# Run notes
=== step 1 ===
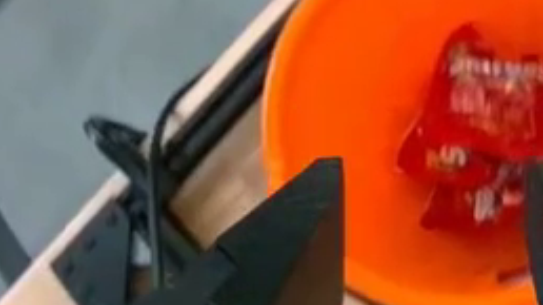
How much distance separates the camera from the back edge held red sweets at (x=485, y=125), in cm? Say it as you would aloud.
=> thirty-five centimetres
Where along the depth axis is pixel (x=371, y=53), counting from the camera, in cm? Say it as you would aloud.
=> thirty-three centimetres
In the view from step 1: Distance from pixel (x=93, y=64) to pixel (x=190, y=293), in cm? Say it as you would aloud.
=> one hundred fifty-five centimetres
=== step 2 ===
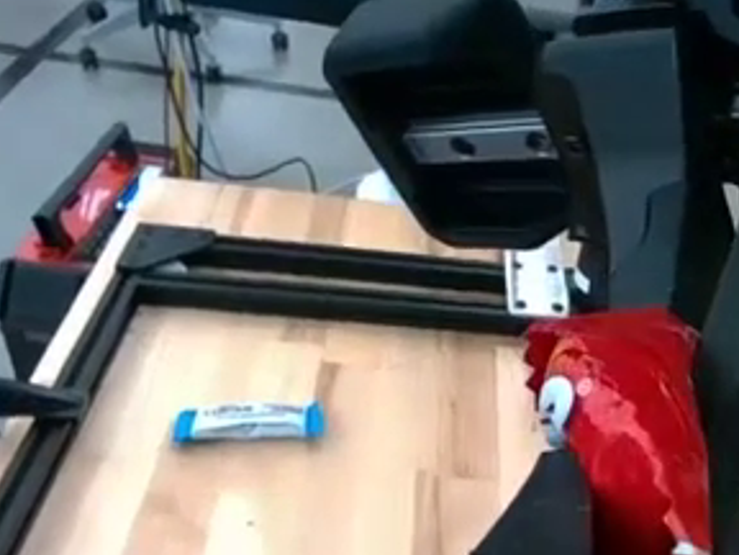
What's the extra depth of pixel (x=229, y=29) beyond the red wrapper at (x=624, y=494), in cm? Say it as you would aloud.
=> three hundred twenty-five centimetres
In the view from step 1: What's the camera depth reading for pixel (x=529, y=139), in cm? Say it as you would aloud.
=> thirty-four centimetres
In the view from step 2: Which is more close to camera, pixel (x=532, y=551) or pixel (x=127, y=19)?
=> pixel (x=532, y=551)
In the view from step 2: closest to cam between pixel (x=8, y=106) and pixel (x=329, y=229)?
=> pixel (x=329, y=229)
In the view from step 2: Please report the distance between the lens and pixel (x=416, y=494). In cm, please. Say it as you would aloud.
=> fifty-three centimetres
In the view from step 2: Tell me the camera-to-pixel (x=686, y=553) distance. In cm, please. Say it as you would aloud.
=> eight centimetres
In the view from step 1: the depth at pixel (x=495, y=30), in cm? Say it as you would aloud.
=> thirty-four centimetres
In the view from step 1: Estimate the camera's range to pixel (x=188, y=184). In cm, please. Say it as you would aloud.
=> forty-six centimetres
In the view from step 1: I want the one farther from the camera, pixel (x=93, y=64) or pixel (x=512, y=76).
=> pixel (x=93, y=64)
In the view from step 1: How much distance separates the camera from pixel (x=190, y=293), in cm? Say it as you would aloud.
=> seven centimetres
